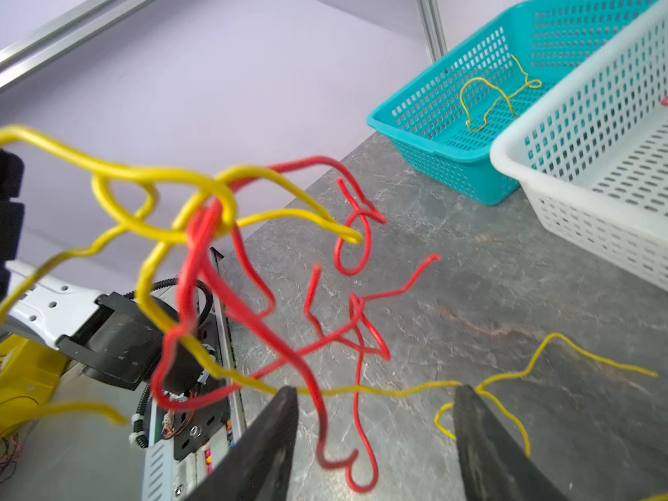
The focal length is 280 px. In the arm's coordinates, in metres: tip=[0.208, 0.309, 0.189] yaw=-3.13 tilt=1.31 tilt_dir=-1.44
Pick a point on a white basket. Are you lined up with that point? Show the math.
White basket: pixel (644, 180)
Spot straight below the gripper: (476, 486)
Offset right in the picture ≈ 0.232 m
Offset up in the picture ≈ 0.212 m
Picture right, in the arm's axes = (cos(yaw), sin(yaw)) = (cos(-3.13), sin(-3.13)) = (-1.000, -0.012)
Picture up, in the arm's axes = (-sin(yaw), cos(yaw)) = (0.012, -1.000)
Move = offset right · picture right + offset up · picture up = 0.232 · (-1.000, -0.012) + 0.212 · (0.012, -1.000) = (-0.229, -0.215) m
New position = tip + move = (0.208, 0.309) + (-0.229, -0.215) = (-0.021, 0.094) m
Distance to move = √((-0.229)² + (-0.215)²) = 0.314 m
Lined up (within 0.02 m)? 0.314 ≥ 0.02, so no
